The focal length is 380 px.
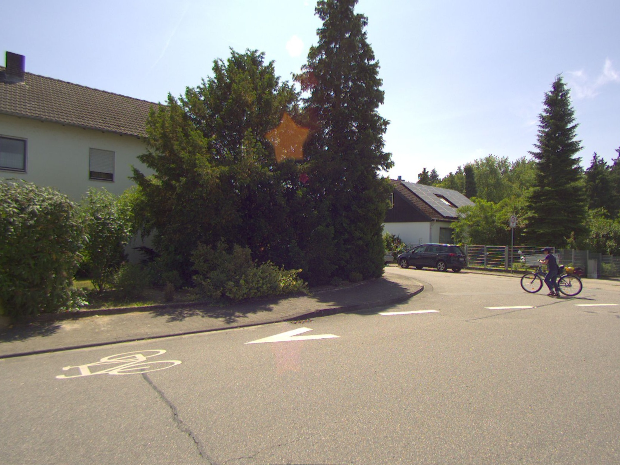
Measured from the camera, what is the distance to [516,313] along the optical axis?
27.6 ft

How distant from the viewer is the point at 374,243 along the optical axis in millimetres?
13825

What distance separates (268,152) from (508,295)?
8053mm

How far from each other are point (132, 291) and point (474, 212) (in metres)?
27.1

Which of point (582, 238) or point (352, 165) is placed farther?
point (582, 238)

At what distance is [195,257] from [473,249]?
2667 cm

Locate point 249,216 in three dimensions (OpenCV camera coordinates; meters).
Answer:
(-2.08, -0.53, 13.06)

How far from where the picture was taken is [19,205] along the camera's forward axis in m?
6.29

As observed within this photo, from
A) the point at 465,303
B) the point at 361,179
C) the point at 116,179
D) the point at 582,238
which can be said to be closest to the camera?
the point at 465,303

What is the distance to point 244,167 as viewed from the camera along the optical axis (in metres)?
9.82

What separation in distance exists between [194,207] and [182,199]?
1894mm

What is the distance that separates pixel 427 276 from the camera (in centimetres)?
1719

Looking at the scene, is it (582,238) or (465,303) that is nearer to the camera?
(465,303)

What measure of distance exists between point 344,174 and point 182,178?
5.54m

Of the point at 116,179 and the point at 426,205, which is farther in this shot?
the point at 426,205

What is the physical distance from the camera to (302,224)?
11682mm

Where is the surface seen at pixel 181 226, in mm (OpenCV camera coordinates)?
(-3727, -164, 10986)

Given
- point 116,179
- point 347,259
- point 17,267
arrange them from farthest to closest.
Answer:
point 116,179 > point 347,259 > point 17,267

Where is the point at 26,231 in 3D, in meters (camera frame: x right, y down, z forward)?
(-4.64, -0.02, 6.14)

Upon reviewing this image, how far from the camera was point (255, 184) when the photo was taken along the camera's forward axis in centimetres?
1157

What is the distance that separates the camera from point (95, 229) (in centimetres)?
873

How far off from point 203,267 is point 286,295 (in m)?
2.13

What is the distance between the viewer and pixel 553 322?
24.2 ft
